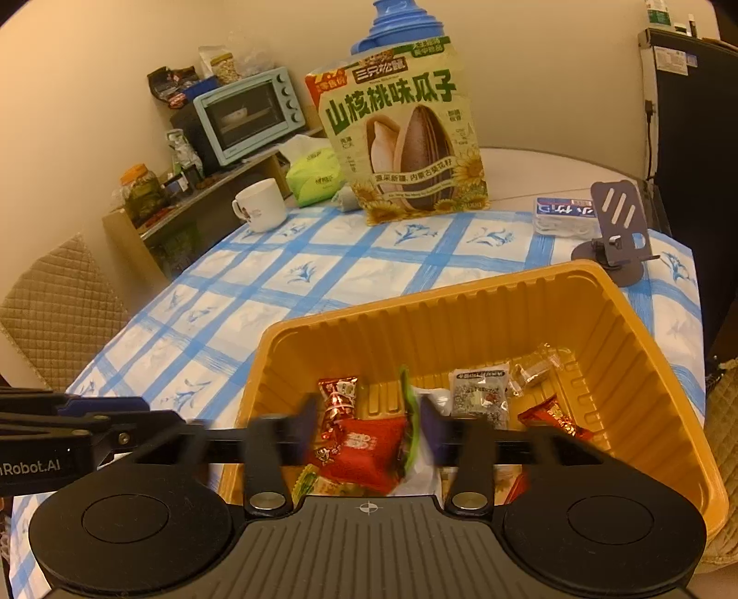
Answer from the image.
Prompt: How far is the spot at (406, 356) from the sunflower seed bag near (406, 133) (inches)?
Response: about 12.1 inches

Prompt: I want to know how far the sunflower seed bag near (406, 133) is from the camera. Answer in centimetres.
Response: about 40.9 centimetres

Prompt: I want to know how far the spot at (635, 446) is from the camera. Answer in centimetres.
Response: about 15.9 centimetres

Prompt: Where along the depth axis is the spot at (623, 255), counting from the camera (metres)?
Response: about 0.262 metres

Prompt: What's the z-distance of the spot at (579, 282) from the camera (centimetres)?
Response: about 22.7 centimetres

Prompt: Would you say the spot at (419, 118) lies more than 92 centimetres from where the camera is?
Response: no

